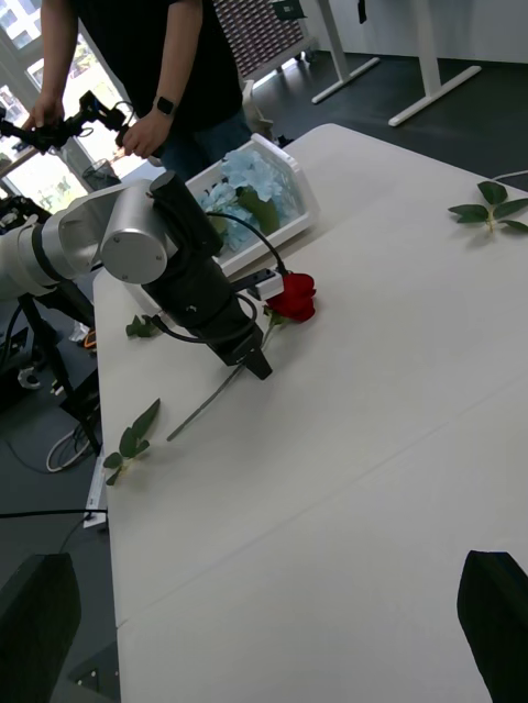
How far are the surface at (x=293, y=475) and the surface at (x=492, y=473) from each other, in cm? 20 cm
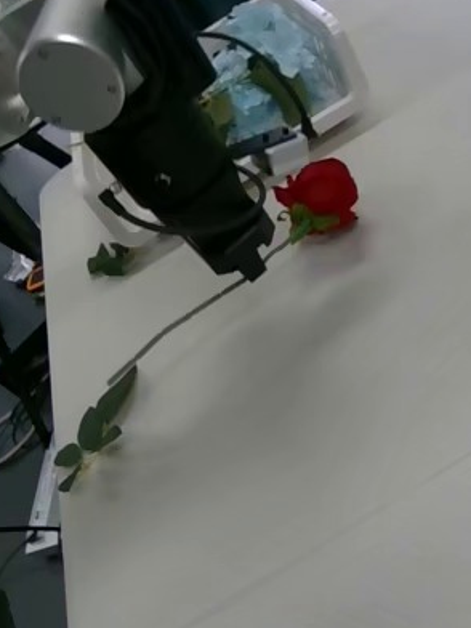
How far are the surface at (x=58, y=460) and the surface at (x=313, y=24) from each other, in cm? 59 cm
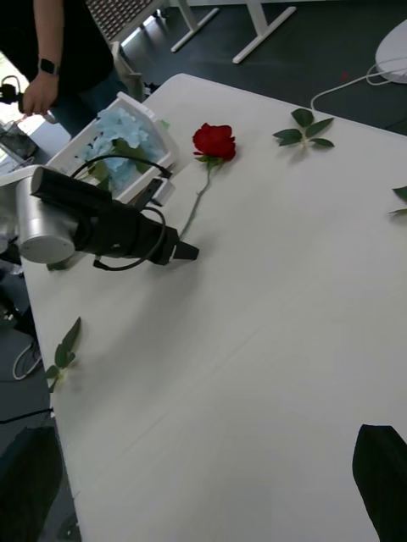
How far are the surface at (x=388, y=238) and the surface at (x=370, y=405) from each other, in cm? 22 cm
